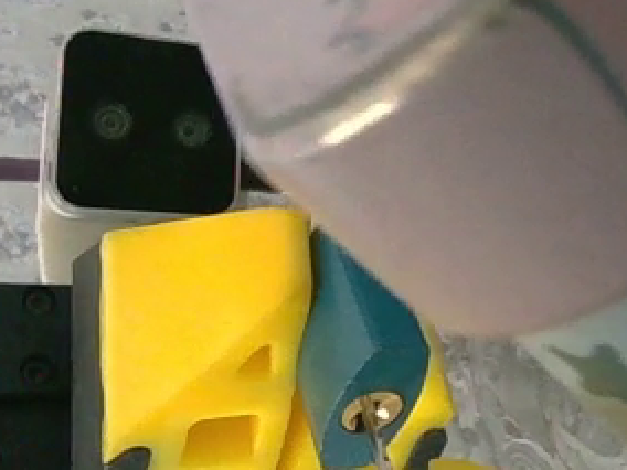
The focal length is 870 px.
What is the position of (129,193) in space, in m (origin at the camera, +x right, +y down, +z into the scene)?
(-0.041, -0.010, 0.199)

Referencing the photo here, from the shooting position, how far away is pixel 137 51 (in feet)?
0.68

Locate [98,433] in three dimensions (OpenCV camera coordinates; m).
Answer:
(-0.030, 0.028, 0.126)

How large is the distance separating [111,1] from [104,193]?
24.14 inches

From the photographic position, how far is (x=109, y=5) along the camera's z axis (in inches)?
30.07

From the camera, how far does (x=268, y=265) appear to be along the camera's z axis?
0.12m

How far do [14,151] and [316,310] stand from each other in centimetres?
68.1

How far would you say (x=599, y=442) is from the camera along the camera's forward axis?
239mm

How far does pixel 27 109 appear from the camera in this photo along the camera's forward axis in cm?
74.9

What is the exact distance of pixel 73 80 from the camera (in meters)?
0.20

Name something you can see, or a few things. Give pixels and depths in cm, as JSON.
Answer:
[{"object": "key", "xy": [376, 442], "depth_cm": 12.0}, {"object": "padlock", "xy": [365, 356], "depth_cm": 10.7}]

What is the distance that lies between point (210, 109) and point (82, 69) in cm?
3.0

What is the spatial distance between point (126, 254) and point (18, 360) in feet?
0.21

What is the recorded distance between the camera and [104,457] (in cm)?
12.0

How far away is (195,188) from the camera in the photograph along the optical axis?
0.20 meters
